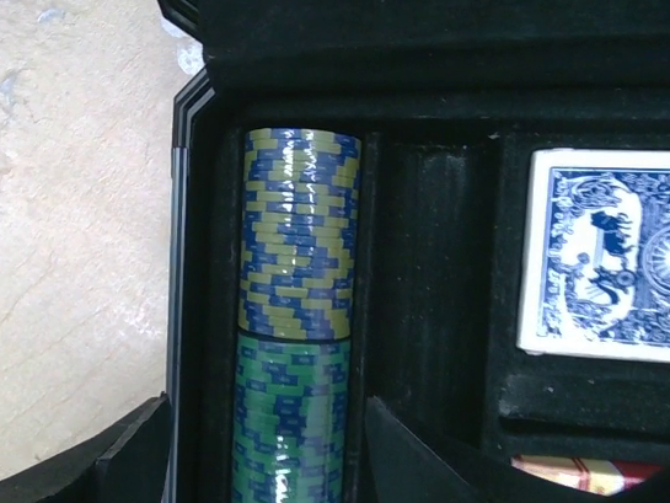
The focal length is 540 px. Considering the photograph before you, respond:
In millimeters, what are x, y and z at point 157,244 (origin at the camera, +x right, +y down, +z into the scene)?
(-76, -3, 223)

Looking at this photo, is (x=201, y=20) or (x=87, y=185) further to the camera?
(x=87, y=185)

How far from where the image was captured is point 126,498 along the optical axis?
0.083 meters

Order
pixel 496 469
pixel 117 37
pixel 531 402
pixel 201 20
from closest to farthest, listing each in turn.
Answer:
pixel 496 469 → pixel 201 20 → pixel 531 402 → pixel 117 37

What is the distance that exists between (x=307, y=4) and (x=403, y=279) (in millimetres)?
95

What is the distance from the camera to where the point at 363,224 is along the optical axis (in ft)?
0.605

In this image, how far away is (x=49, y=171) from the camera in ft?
0.752

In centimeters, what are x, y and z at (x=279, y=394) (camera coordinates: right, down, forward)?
(-1.8, 4.6, 17.0)

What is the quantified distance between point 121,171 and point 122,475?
0.170m

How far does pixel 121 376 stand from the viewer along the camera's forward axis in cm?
22.6

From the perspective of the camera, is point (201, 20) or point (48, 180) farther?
point (48, 180)

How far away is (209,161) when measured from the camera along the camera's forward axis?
17.5 cm

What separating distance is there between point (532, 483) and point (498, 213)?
0.115 metres

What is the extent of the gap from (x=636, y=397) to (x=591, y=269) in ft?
0.153

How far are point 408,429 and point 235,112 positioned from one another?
115 millimetres

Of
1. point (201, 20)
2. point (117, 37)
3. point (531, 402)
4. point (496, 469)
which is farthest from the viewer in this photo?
point (117, 37)

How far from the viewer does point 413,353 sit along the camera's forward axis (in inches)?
7.62

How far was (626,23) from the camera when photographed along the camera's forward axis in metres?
0.146

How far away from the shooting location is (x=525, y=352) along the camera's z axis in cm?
18.1

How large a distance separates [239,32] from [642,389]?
0.559 feet

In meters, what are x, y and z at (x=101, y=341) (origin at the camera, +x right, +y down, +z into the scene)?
(-0.104, 0.040, 0.227)

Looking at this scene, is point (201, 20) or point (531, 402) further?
point (531, 402)

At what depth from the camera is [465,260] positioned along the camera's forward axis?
19.1 centimetres
